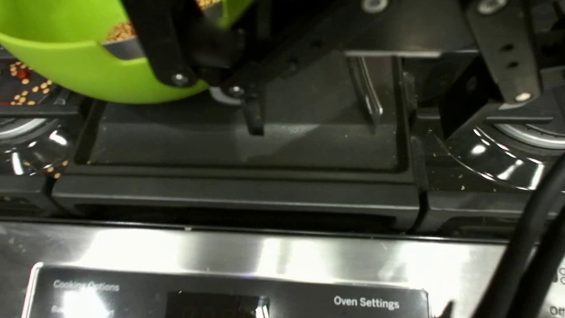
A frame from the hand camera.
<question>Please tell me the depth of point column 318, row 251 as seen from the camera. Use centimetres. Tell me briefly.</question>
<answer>In camera coordinates, point column 318, row 251 has a depth of 22.7 centimetres.</answer>
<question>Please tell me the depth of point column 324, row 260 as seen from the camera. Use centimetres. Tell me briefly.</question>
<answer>In camera coordinates, point column 324, row 260 has a depth of 22.5 centimetres.</answer>
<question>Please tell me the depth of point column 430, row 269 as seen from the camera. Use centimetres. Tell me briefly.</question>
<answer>In camera coordinates, point column 430, row 269 has a depth of 21.9 centimetres.</answer>
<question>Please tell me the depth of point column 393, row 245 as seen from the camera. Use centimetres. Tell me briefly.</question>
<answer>In camera coordinates, point column 393, row 245 has a depth of 22.7 centimetres.</answer>
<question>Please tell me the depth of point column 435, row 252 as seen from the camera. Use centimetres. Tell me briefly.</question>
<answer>In camera coordinates, point column 435, row 252 has a depth of 22.4 centimetres.</answer>
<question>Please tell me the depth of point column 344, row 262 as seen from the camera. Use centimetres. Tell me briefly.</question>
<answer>In camera coordinates, point column 344, row 262 has a depth of 22.4 centimetres.</answer>
